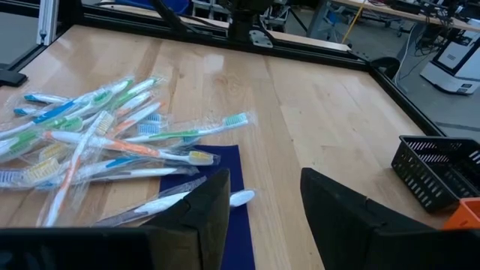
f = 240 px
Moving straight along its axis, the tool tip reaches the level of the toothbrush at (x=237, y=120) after 209 mm.
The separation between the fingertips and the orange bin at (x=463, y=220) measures 299 mm.
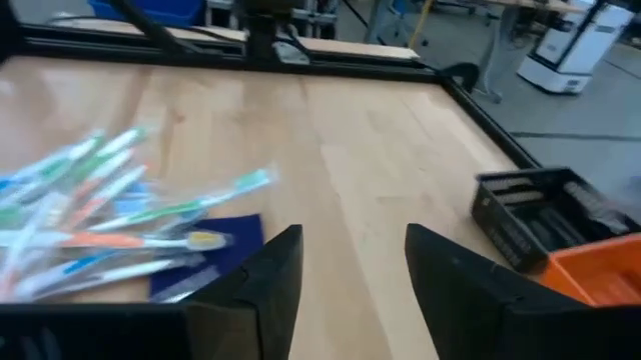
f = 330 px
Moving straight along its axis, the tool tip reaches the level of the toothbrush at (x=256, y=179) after 192 mm.
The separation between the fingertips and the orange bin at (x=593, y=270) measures 354 mm.
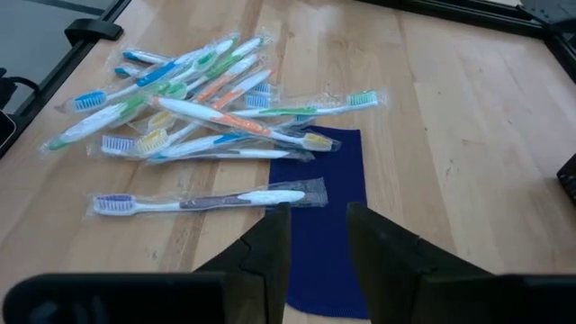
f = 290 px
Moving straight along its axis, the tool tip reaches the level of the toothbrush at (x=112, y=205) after 109 mm.
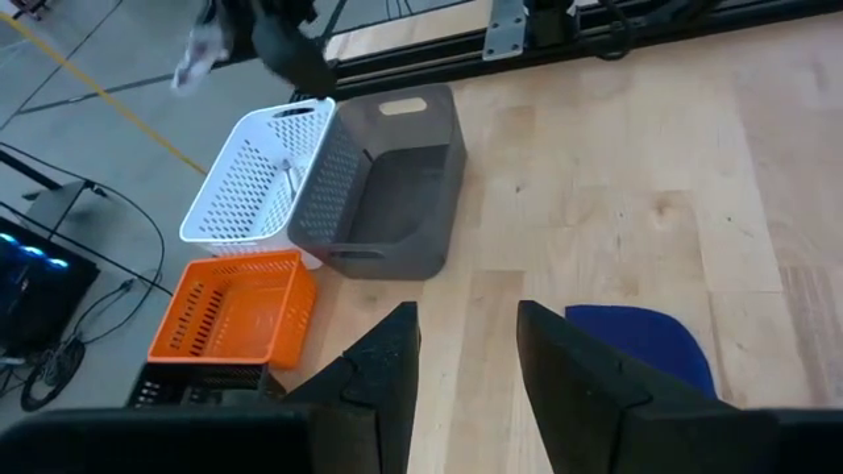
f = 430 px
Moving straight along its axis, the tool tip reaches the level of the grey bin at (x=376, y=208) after 370 mm.
